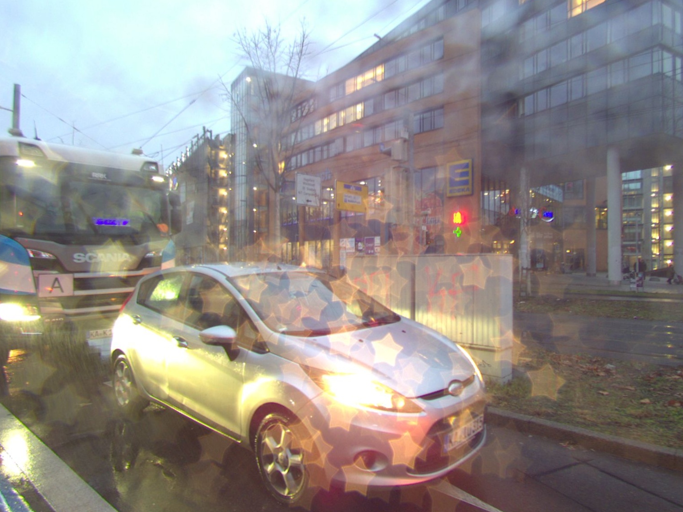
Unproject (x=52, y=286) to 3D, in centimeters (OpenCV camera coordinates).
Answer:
(-373, 38, 584)

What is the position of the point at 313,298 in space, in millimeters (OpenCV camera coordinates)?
(-272, 397, 4357)

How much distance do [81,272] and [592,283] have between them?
34836 mm

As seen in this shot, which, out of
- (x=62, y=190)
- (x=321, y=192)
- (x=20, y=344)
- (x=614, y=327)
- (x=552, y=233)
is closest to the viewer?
(x=20, y=344)

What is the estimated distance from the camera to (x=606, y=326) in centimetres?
1139

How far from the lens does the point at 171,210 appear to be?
24.9 feet

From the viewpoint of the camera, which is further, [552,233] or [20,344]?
[552,233]

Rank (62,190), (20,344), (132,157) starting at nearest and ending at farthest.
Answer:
(20,344) < (132,157) < (62,190)

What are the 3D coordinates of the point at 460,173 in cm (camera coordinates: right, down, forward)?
(1044, -700, 3914)

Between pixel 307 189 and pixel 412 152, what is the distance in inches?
866

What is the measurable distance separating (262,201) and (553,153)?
44.4 meters

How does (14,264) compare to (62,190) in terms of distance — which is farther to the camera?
(62,190)

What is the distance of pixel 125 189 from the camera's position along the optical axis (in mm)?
8064

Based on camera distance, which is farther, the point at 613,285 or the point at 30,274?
the point at 613,285

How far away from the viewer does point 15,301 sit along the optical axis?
5.65 m

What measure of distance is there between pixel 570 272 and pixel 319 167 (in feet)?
98.1

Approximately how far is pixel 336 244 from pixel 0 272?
45.9m

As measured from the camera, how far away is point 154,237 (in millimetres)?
6983

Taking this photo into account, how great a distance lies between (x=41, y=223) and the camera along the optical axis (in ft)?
23.4

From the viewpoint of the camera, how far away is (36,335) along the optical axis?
5.67 metres

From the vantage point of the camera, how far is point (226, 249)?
77.2m

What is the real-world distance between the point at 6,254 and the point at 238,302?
3.04 meters

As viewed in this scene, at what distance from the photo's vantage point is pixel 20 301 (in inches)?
223
